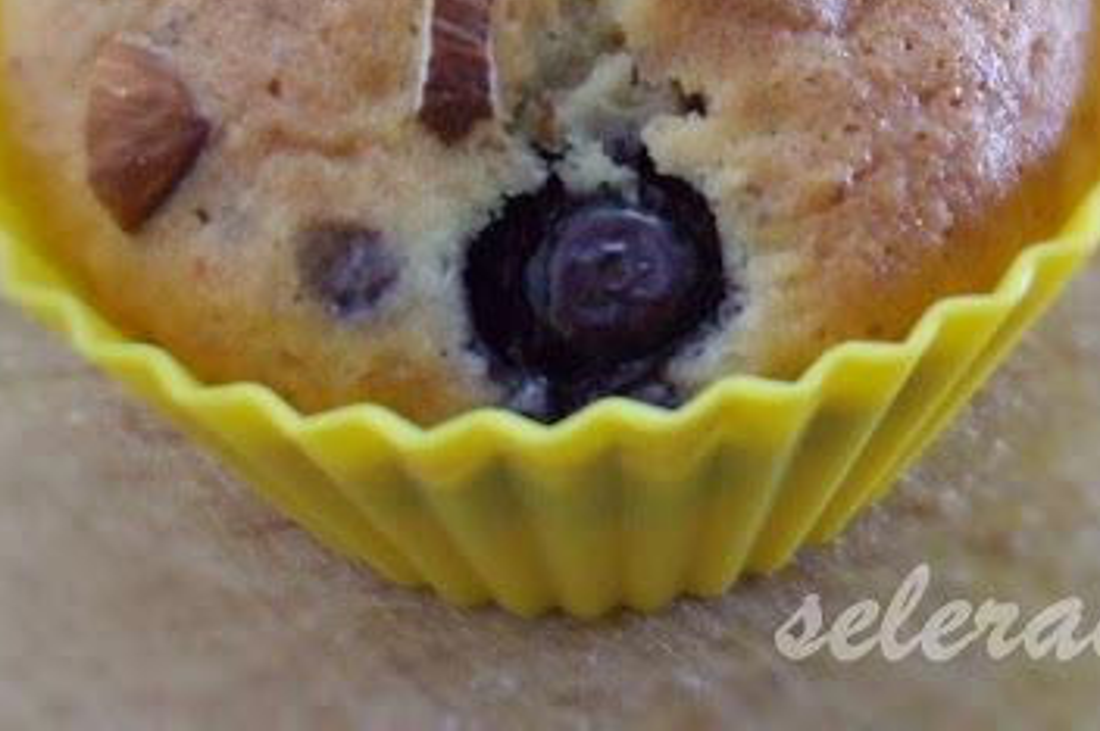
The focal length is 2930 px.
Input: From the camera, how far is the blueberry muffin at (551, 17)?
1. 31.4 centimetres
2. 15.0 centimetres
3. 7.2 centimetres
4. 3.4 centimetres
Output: 2.
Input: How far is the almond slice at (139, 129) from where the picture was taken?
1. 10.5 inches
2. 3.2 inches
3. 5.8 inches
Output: 3.
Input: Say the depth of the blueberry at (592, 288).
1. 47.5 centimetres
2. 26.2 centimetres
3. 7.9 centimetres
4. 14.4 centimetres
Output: 4.
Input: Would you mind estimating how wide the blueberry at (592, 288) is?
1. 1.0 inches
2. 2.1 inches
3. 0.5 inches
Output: 3.
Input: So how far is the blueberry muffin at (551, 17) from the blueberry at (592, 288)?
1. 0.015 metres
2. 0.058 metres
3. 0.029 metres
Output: 1.
